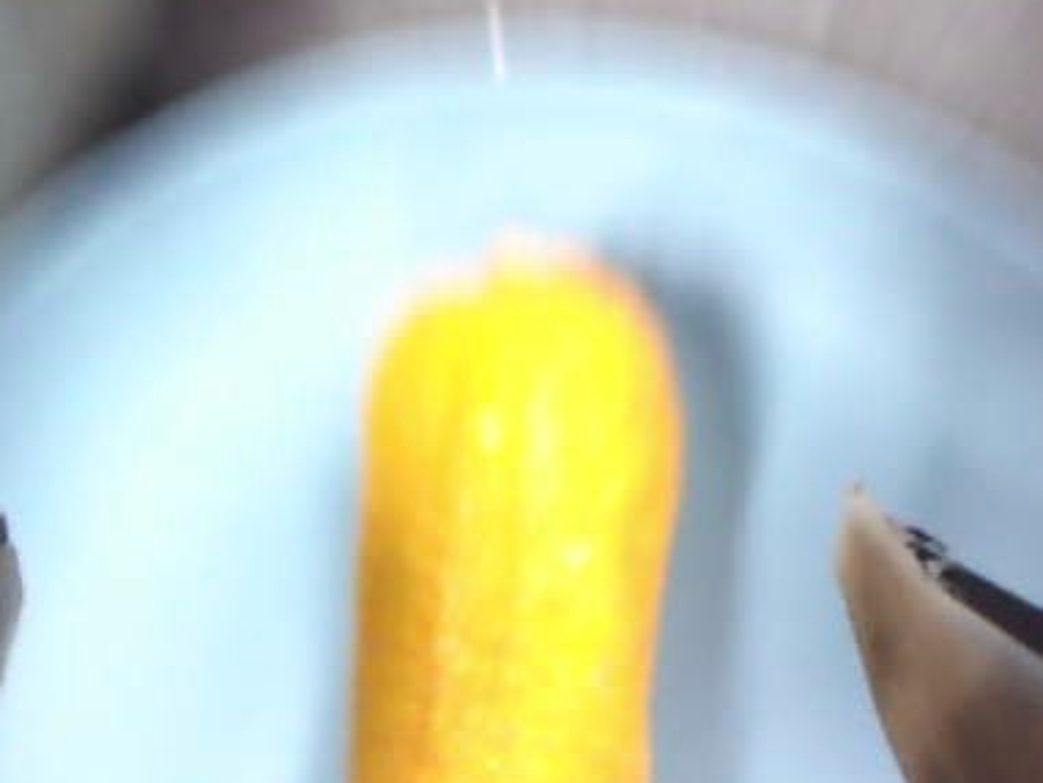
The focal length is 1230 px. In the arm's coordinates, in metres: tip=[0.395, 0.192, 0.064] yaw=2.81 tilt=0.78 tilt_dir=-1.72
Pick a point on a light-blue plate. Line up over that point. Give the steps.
Light-blue plate: pixel (899, 313)
Where the gripper would land: (446, 561)
Error right in the image ≈ 0.058 m
Error up in the image ≈ 0.038 m
Image right, in the arm's axes = (cos(yaw), sin(yaw)) = (cos(2.81), sin(2.81)) = (-0.946, 0.326)
Image up, in the arm's axes = (-sin(yaw), cos(yaw)) = (-0.326, -0.946)
Move = error right * image right + error up * image up = 0.058 * (-0.946, 0.326) + 0.038 * (-0.326, -0.946) = (-0.067, -0.017) m
Goal = tip + move = (0.395, 0.192) + (-0.067, -0.017) = (0.328, 0.175) m
Distance to move = sqrt((-0.067)^2 + (-0.017)^2) = 0.069 m
Lined up already (within 0.02 m)? 0.069 >= 0.02, so no
